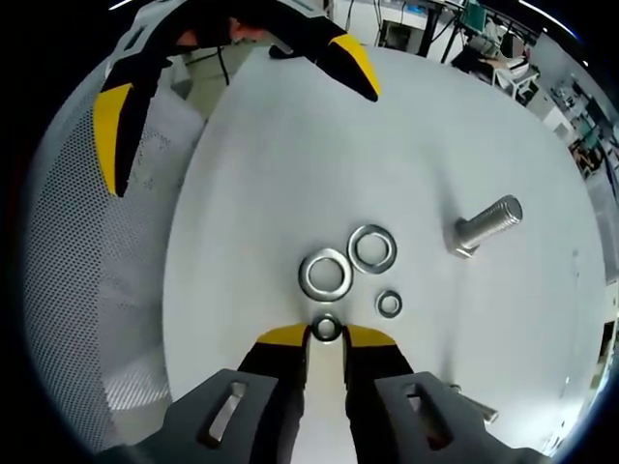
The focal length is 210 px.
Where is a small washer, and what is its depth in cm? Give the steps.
Position in the image: (370, 229)
Endpoints: (371, 224), (371, 274)
Apparent size = 274 - 224 = 50 px
Physical size ≈ 3.4 cm
Distance = focal length · physical size / apparent size = 210 · 3.4 / 50 = 14.3 cm
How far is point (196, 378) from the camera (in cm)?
10.6
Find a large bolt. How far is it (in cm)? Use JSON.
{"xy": [488, 222], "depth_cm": 9.5}
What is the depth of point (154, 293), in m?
0.127
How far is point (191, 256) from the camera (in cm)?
13.6
